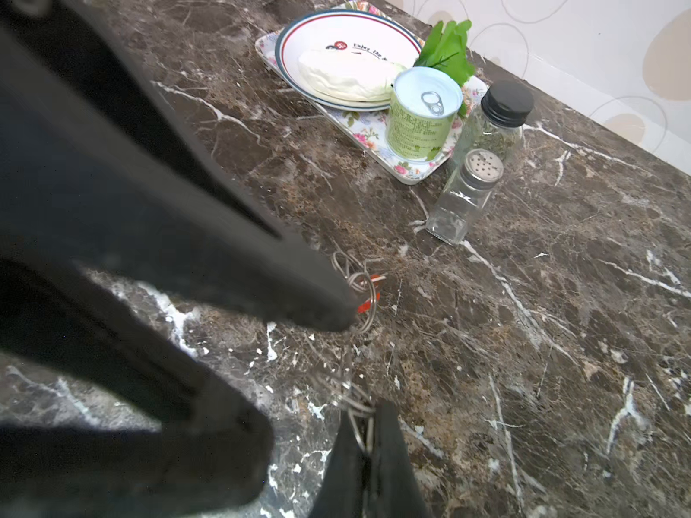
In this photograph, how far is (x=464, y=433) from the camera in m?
0.225

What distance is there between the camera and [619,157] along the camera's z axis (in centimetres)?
36.8

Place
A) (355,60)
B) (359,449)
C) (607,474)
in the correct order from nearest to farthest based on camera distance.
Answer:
(359,449)
(607,474)
(355,60)

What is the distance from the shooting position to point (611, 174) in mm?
354

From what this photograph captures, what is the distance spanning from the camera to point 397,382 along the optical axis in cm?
24.0

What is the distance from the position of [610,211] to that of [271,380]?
42.0 cm

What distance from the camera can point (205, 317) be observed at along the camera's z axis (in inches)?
10.13

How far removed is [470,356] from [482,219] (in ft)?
0.477

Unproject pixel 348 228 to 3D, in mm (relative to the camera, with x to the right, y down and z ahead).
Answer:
(4, -30, 301)

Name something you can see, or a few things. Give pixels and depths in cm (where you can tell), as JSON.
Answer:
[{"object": "red-orange key", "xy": [363, 307]}, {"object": "floral tray", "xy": [407, 173], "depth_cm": 33.2}, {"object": "thin wire keyring", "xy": [355, 404]}, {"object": "shakers", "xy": [466, 197], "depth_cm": 23.9}]

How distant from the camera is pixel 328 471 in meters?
0.068

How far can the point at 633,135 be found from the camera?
406mm

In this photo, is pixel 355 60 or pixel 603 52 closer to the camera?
pixel 355 60

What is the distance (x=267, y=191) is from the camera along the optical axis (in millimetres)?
316

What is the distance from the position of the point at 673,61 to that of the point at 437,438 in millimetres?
527

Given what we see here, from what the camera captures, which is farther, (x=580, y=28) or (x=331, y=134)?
(x=580, y=28)

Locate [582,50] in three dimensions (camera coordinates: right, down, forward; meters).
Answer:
(0.348, -0.287, 0.393)

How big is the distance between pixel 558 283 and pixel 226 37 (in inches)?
20.63
